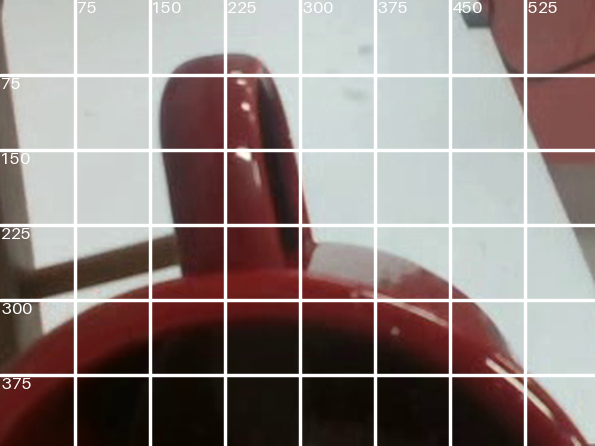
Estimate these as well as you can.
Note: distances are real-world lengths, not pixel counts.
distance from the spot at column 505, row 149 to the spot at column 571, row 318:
11.3 cm.
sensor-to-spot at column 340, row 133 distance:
62.2 cm.
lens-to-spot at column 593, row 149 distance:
145.3 cm.
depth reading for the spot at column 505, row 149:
62.5 cm.
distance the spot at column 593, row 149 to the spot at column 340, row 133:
89.7 cm.
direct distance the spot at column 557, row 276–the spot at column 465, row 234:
4.8 cm.
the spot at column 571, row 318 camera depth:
54.8 cm.
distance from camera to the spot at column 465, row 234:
58.0 cm.
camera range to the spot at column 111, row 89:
62.9 cm.
